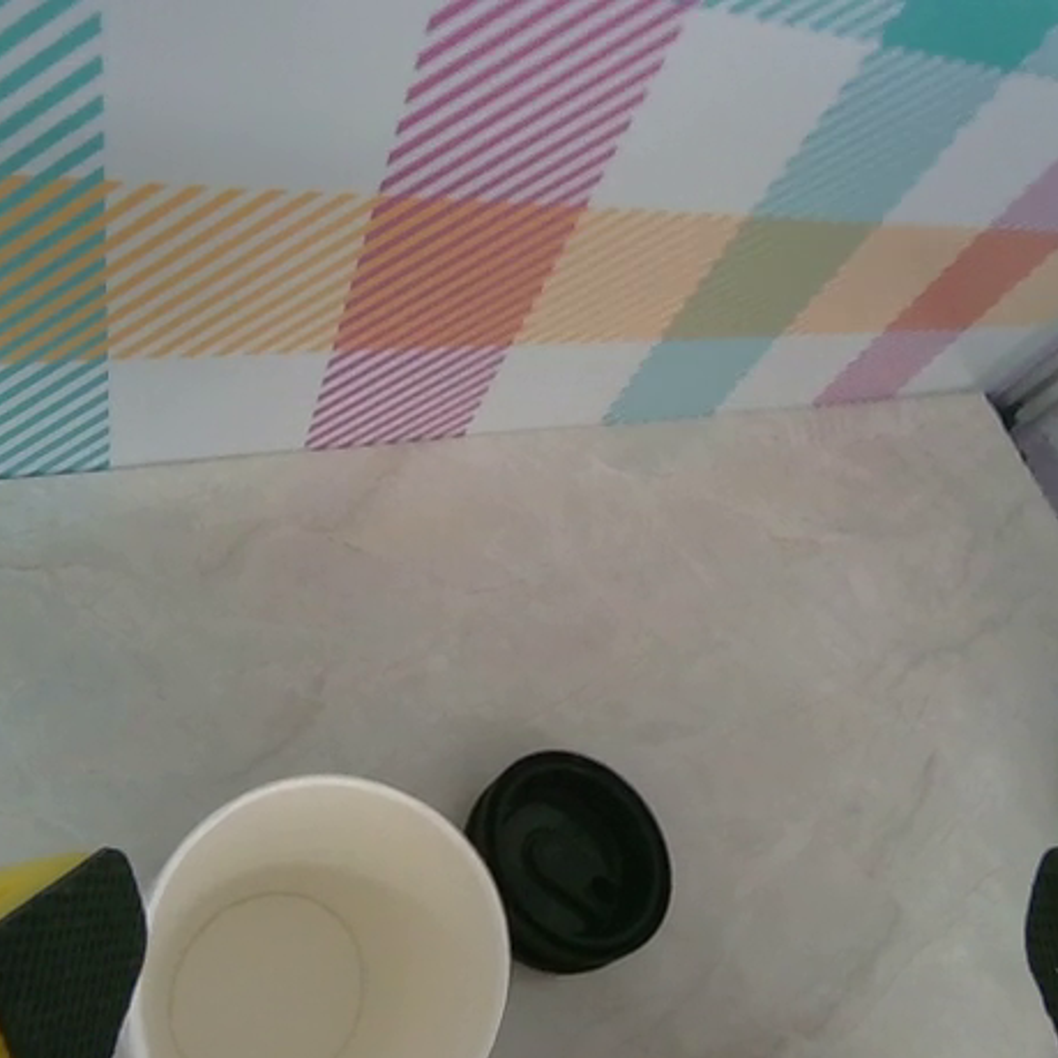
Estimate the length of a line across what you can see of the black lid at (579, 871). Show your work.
Actual size ~ 8.8 cm
Edges: (534, 753), (613, 960)
Size in the image = sqrt((613 - 534)**2 + (960 - 753)**2) = 222 px
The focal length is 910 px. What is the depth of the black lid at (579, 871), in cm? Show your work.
Distance from the camera = focal length * actual size / size in the image = 910 * 8.8 / 222 = 36.1 cm
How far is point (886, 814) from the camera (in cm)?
49.5
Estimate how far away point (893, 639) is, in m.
0.558
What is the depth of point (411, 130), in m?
0.299
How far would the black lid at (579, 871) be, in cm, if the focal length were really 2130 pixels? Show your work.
Distance from the camera = focal length * actual size / size in the image = 2130 * 8.8 / 222 = 84.4 cm
